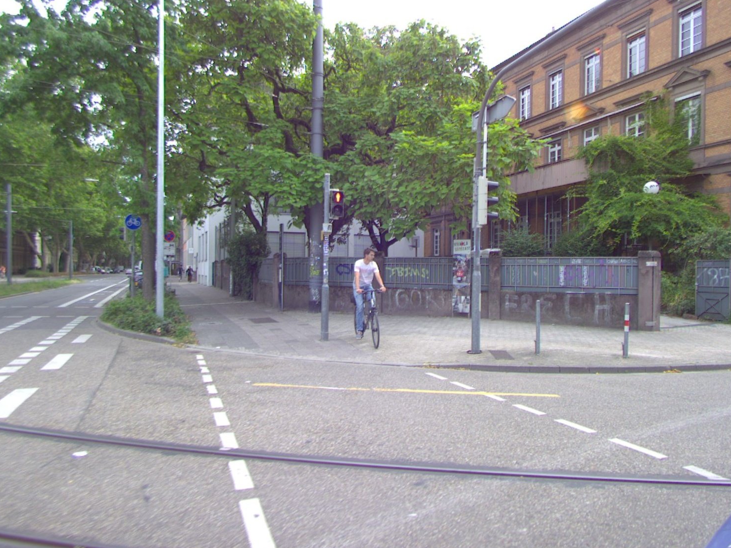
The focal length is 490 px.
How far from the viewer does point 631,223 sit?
64.8ft

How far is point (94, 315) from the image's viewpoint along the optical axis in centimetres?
1680

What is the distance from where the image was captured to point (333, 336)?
11.1 meters

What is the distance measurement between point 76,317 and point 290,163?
8.62m

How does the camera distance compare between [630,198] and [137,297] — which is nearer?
[137,297]

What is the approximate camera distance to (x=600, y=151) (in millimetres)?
23088

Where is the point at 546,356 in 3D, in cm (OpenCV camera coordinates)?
(324, 142, 889)

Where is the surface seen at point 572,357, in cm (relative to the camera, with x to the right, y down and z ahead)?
(366, 143, 880)

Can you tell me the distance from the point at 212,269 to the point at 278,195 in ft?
82.8

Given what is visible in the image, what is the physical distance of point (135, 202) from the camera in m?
14.3

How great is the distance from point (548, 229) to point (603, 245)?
6135mm

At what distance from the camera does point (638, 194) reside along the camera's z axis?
19.8 meters

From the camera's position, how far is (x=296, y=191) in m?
14.4

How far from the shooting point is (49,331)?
12164mm

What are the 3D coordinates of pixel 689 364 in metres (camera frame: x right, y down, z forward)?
(5.57, 1.50, 8.60)

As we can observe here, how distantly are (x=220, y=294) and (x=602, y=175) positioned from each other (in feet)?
65.2

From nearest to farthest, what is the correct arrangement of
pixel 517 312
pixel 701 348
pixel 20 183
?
pixel 701 348 → pixel 517 312 → pixel 20 183

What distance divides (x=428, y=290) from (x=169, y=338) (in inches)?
294

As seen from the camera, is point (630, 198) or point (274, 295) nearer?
point (274, 295)

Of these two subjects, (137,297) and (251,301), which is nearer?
(137,297)

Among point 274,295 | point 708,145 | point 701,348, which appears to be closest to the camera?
point 701,348

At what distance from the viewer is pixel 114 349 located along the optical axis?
9460 millimetres

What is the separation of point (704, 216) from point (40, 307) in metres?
26.5
